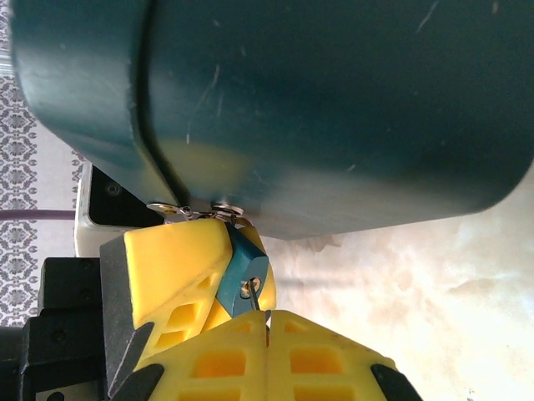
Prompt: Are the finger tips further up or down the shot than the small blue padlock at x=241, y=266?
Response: down

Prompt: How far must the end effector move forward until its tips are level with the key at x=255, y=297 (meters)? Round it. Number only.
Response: 0.02

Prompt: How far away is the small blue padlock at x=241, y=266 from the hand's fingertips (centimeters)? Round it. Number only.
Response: 2

